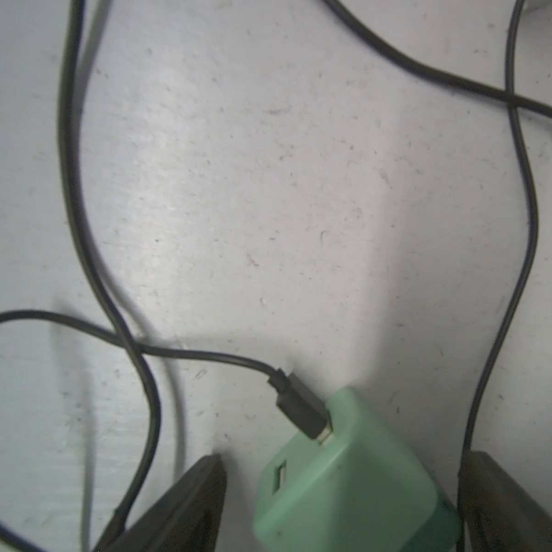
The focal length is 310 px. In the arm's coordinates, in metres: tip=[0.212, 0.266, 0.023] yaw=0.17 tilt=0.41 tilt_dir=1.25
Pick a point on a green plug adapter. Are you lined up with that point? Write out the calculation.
Green plug adapter: pixel (352, 478)
Where the gripper would land: (333, 464)
Gap right in the image ≈ -0.001 m
Gap up in the image ≈ 0.008 m (as if seen from straight overhead; perspective puts the point's pixel below the landing spot)
Image right, in the arm's axes = (cos(yaw), sin(yaw)) = (cos(0.17), sin(0.17)) = (0.986, 0.169)
Image up, in the arm's axes = (-sin(yaw), cos(yaw)) = (-0.169, 0.986)
Move = gap right × image right + gap up × image up = -0.001 × (0.986, 0.169) + 0.008 × (-0.169, 0.986) = (-0.002, 0.008) m
Target = tip + move = (0.212, 0.266) + (-0.002, 0.008) = (0.210, 0.274) m
Length of the move = √((-0.002)² + 0.008²) = 0.008 m
Lined up (within 0.02 m)? 0.008 < 0.02, so yes
